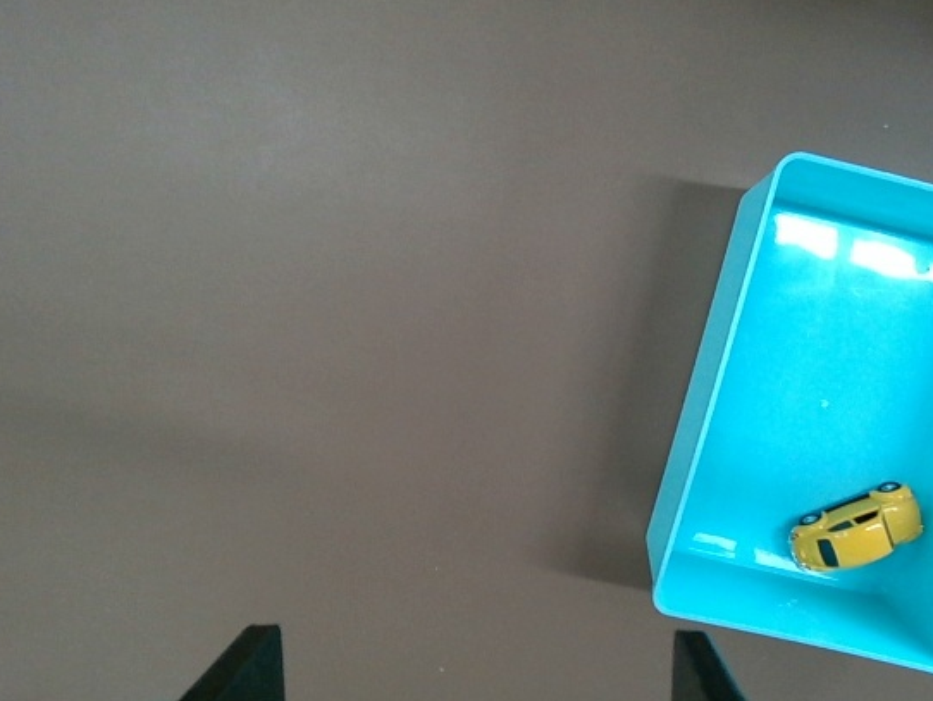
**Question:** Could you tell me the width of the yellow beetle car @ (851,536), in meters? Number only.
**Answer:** 0.051

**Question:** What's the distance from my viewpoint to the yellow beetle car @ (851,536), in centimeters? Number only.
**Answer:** 53.4

